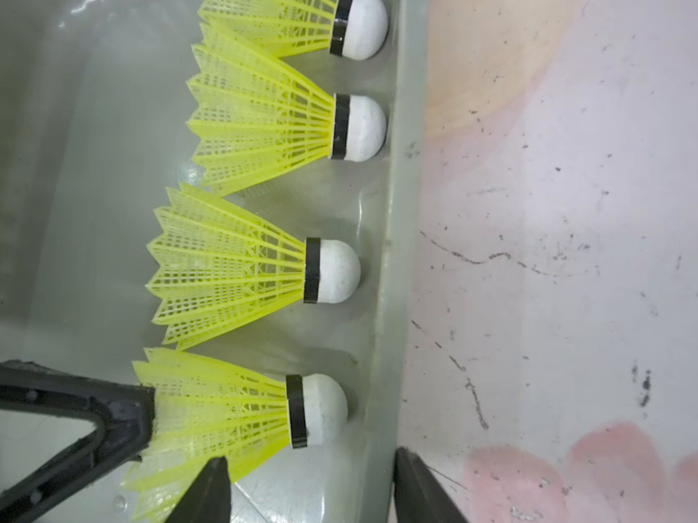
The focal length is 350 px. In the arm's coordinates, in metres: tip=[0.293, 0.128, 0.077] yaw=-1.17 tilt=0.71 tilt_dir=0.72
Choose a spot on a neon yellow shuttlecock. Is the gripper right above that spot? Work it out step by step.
Neon yellow shuttlecock: pixel (237, 268)
Spot straight below the gripper: (339, 436)
Gap right in the picture ≈ -0.036 m
Gap up in the picture ≈ 0.061 m
Picture right, in the arm's axes = (cos(yaw), sin(yaw)) = (cos(-1.17), sin(-1.17)) = (0.390, -0.921)
Picture up, in the arm's axes = (-sin(yaw), cos(yaw)) = (0.921, 0.390)
Move = gap right * picture right + gap up * picture up = -0.036 * (0.390, -0.921) + 0.061 * (0.921, 0.390) = (0.042, 0.057) m
New position = tip + move = (0.293, 0.128) + (0.042, 0.057) = (0.335, 0.185) m
Distance to move = sqrt(0.042^2 + 0.057^2) = 0.071 m
Lined up (within 0.02 m)? 0.071 >= 0.02, so no
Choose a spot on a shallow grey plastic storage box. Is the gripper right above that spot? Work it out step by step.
Shallow grey plastic storage box: pixel (49, 59)
Spot straight below the gripper: (339, 436)
Gap right in the picture ≈ -0.188 m
Gap up in the picture ≈ 0.201 m
Picture right, in the arm's axes = (cos(yaw), sin(yaw)) = (cos(-1.17), sin(-1.17)) = (0.390, -0.921)
Picture up, in the arm's axes = (-sin(yaw), cos(yaw)) = (0.921, 0.390)
Move = gap right * picture right + gap up * picture up = -0.188 * (0.390, -0.921) + 0.201 * (0.921, 0.390) = (0.112, 0.252) m
New position = tip + move = (0.293, 0.128) + (0.112, 0.252) = (0.405, 0.380) m
Distance to move = sqrt(0.112^2 + 0.252^2) = 0.276 m
Lined up (within 0.02 m)? 0.276 >= 0.02, so no
